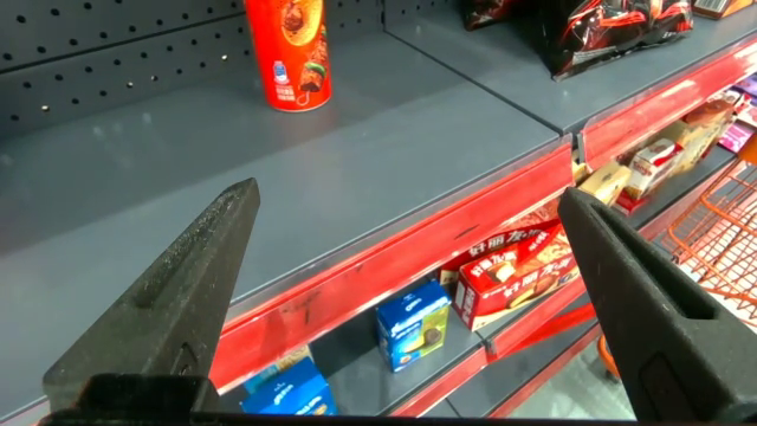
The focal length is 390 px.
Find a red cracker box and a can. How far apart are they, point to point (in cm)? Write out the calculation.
Red cracker box: at (524, 271), depth ≈ 61.6 cm
Can: at (288, 21), depth ≈ 30.1 cm
Offset across the image ≈ 38.1 cm
Depth offset = 61.6 - 30.1 = 31.5 cm
Straight-line distance = sqrt(offset across the image^2 + depth offset^2) = sqrt(38.1^2 + 31.5^2) = 49.4 cm
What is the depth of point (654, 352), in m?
0.08
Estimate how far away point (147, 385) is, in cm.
6.5
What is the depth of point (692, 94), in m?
0.41
